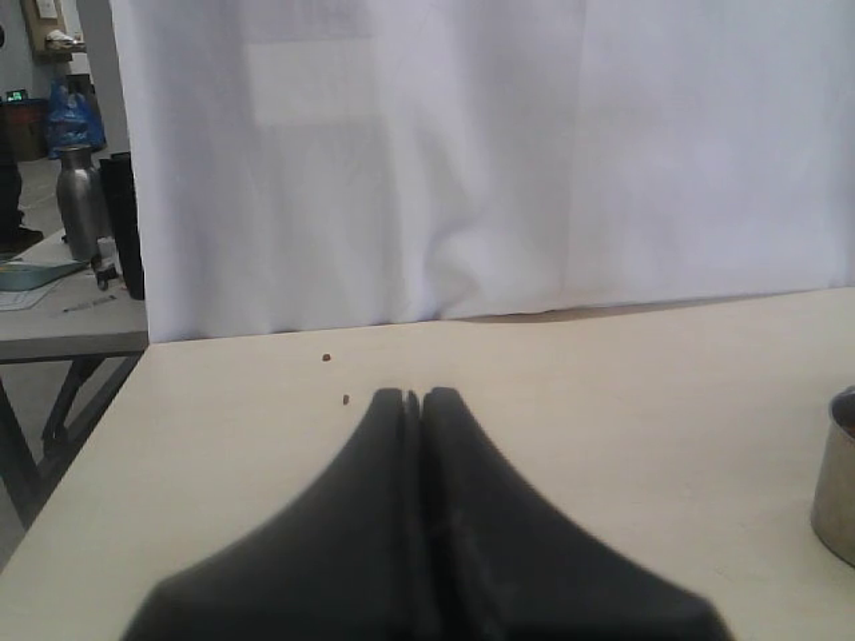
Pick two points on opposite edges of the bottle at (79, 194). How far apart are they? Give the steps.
True size ≈ 13.6 cm
Edge pixels: (68, 145), (94, 257)
Size in the image = √((94 - 68)² + (257 - 145)²) = 115 px
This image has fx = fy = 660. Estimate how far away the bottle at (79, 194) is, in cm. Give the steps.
Depth = focal length · true size / size in the image = 660 · 13.6 / 115 = 78.1 cm
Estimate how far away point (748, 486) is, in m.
0.406
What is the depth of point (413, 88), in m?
0.551
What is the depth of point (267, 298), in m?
0.607
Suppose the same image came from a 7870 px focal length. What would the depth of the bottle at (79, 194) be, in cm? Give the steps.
Depth = focal length · true size / size in the image = 7870 · 13.6 / 115 = 930.7 cm
